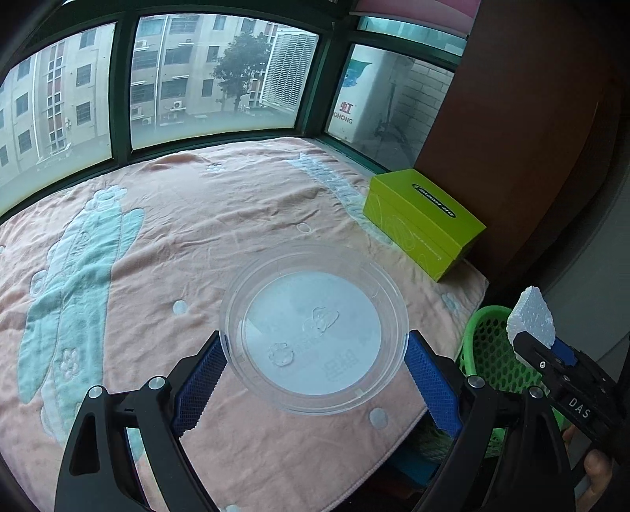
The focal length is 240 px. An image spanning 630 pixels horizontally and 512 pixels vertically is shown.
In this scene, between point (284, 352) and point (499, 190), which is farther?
point (499, 190)

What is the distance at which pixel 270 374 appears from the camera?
0.364 ft

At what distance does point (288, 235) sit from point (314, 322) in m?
0.265

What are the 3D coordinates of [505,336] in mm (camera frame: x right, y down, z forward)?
(363, 130, 341)

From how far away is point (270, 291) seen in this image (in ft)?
0.427

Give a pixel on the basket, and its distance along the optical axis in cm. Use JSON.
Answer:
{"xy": [488, 354], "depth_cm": 37.2}

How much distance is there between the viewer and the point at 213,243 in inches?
12.90

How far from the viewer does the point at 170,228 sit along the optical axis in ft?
1.071

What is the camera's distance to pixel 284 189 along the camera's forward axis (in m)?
0.469

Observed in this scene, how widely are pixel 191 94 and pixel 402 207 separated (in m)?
0.595

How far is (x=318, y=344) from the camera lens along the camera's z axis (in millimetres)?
121

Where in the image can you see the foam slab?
[531, 316]

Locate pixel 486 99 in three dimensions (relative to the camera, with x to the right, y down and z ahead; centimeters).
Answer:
(33.3, -32.5, 28.9)

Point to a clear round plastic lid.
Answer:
[314,334]

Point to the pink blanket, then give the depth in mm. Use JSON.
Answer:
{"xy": [189, 236], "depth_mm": 323}

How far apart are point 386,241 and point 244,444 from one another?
1.264ft

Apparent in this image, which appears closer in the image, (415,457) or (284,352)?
(284,352)

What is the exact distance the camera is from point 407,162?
1.072 metres

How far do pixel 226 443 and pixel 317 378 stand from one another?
140 mm

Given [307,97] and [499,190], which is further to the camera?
[307,97]

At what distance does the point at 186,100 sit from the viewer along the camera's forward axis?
459mm
